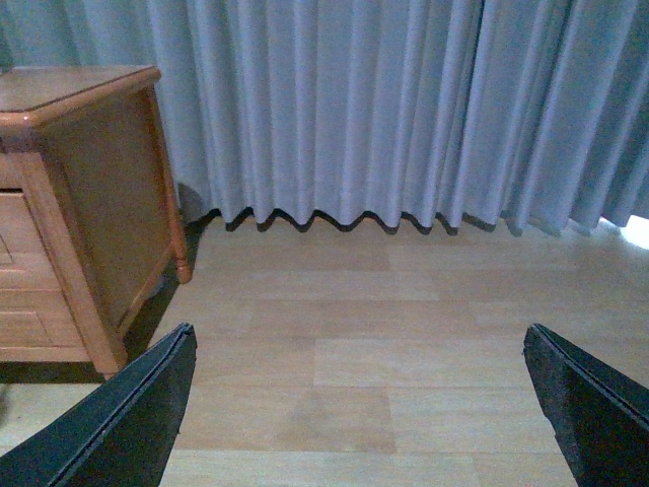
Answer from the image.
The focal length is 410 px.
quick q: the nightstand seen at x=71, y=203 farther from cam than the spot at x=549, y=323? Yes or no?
no
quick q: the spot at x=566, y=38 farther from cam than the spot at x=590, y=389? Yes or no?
yes
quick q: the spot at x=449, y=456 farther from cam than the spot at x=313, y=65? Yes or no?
no
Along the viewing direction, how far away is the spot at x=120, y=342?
Depth: 657 millimeters.
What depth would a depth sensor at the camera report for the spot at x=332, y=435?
Maybe 663 millimeters.
